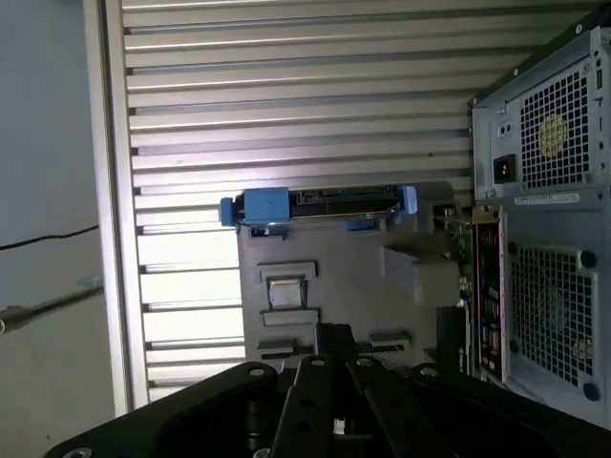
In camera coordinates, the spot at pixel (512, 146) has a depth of 32.6 centimetres.
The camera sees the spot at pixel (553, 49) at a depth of 24.7 centimetres.
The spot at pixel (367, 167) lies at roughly 37.7 centimetres from the camera.
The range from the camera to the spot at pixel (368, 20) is 37.2 centimetres.
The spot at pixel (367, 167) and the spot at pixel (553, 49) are 17.5 centimetres apart.
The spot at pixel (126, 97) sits 37.4 centimetres from the camera.
